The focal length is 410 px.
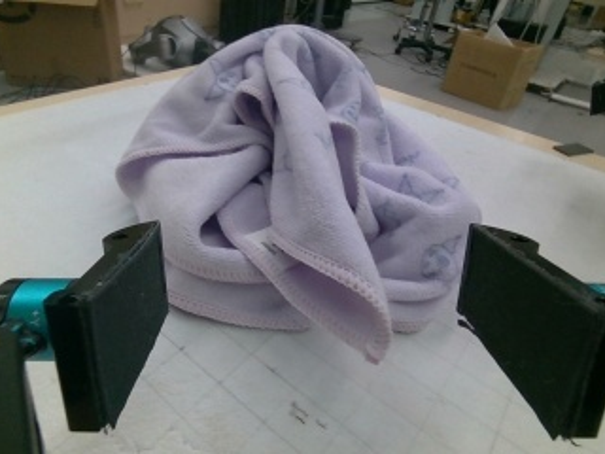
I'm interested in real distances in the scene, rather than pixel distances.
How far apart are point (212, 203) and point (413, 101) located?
0.41 metres

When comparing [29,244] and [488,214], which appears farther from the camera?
[488,214]

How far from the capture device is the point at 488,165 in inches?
15.06

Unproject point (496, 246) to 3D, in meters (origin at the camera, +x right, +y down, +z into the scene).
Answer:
(0.040, 0.004, 0.088)

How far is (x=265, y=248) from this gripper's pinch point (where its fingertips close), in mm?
60

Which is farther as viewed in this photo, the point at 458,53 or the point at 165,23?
the point at 458,53

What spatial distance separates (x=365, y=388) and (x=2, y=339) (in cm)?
14.3

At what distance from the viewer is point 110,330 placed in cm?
6.8

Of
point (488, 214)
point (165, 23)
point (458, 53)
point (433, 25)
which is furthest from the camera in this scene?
point (433, 25)

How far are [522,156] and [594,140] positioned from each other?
7.720 ft

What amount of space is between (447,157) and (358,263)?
28.3cm

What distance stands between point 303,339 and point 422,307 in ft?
0.19

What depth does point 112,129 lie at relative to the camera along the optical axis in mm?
333

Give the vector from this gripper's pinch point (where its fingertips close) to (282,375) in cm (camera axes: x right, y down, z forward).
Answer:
(-1.0, 5.6, 5.8)

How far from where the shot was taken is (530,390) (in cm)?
7.5

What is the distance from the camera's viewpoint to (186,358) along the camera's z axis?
0.555 feet

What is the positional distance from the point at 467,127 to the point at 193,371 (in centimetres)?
40.6

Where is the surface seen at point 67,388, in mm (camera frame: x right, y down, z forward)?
(-38, 26, 63)

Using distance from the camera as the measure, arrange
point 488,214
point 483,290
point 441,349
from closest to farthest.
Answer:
point 483,290 < point 441,349 < point 488,214

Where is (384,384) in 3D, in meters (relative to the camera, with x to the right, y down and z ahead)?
(0.034, 0.067, 0.176)

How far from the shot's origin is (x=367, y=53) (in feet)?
11.00

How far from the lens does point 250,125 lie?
203mm

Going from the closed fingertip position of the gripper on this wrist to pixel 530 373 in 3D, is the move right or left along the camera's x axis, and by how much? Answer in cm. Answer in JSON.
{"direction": "right", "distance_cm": 3.8}

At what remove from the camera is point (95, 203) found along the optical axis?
9.73 inches

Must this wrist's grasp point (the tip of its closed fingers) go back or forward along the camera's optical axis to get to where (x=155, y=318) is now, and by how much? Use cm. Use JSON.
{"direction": "back", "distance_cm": 2.2}

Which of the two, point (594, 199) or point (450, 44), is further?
point (450, 44)

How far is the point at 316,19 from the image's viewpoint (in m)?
3.41
